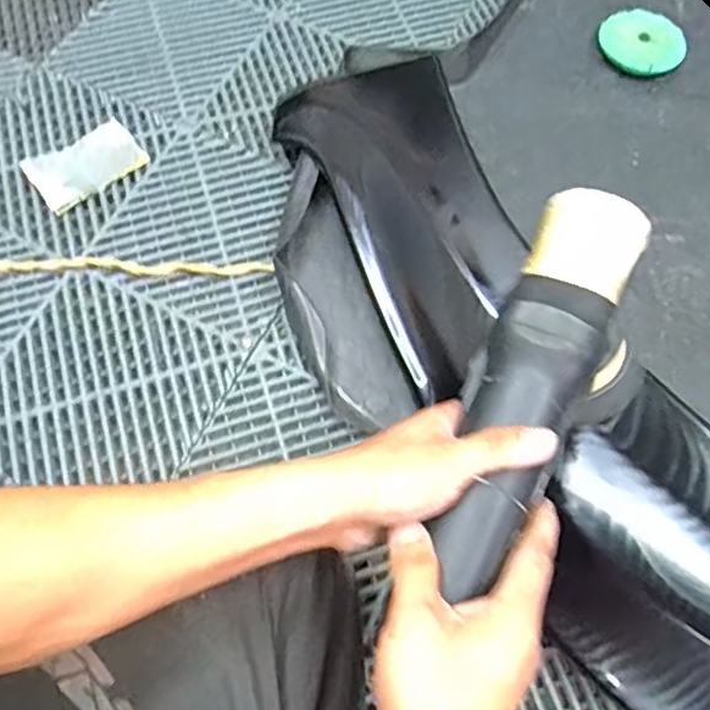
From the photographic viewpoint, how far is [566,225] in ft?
1.42

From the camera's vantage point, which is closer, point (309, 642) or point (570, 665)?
point (309, 642)

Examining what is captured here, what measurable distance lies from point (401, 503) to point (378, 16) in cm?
67.0

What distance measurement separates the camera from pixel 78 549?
0.31 meters

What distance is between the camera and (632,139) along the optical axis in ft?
2.44

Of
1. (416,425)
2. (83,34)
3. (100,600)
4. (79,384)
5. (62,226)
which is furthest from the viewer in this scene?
(83,34)

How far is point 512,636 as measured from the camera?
1.089ft

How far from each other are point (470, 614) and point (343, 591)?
0.13m

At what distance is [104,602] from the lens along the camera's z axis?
321mm

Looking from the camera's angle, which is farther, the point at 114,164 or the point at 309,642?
the point at 114,164

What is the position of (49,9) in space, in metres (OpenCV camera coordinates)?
(-0.365, -0.413, 0.826)

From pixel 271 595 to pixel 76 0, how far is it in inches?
30.13

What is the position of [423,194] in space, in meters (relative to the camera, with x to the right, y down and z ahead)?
(0.063, -0.146, 0.628)

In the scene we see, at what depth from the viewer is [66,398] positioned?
0.61 m

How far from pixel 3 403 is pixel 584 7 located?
77.3 cm

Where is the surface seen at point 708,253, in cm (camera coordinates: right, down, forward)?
(34.6, -10.0, 67.3)

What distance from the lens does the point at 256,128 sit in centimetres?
75.0

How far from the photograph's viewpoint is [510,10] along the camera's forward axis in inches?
31.69

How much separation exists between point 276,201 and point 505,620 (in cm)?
49.8

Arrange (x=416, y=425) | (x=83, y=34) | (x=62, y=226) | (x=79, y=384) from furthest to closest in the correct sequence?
(x=83, y=34)
(x=62, y=226)
(x=79, y=384)
(x=416, y=425)

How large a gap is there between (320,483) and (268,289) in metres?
0.34

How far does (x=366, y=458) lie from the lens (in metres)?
0.37
